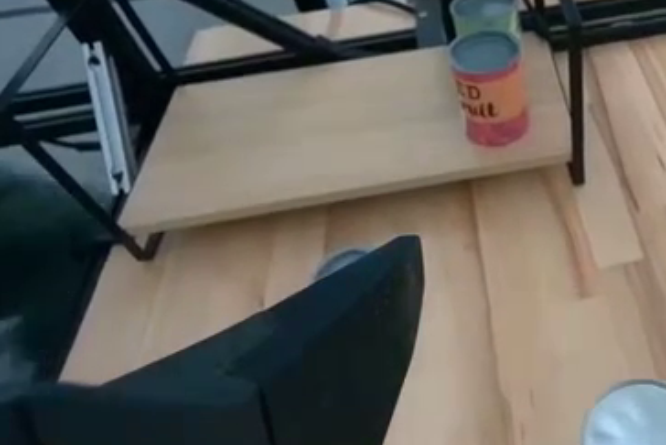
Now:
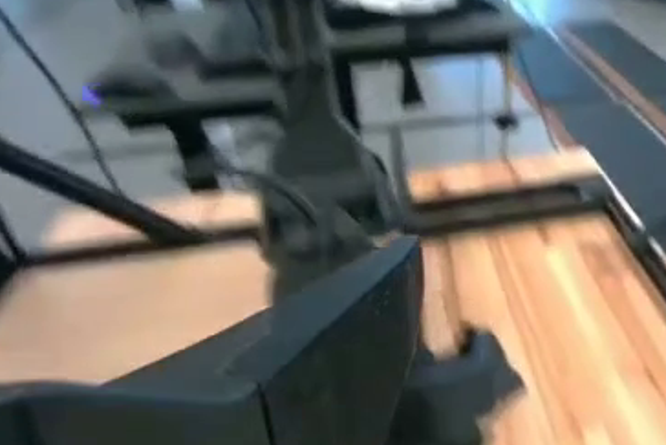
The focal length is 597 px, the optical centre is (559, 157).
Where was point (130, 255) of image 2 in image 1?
[272, 72]
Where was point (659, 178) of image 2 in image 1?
out of view
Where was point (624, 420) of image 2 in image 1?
out of view
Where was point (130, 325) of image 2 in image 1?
[286, 138]
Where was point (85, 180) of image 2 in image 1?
out of view
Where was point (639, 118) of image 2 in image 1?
out of view
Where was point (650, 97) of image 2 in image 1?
out of view
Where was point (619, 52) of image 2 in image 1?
out of view
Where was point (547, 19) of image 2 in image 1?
out of view
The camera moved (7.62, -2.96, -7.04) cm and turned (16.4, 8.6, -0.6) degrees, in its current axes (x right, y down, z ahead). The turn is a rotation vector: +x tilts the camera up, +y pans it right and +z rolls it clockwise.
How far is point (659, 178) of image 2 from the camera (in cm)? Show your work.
In image 1: out of view, so can't triangulate
Depth by eye ≈ 270.0 cm
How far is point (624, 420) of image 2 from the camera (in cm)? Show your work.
In image 1: out of view, so can't triangulate
Depth by eye ≈ 56.7 cm
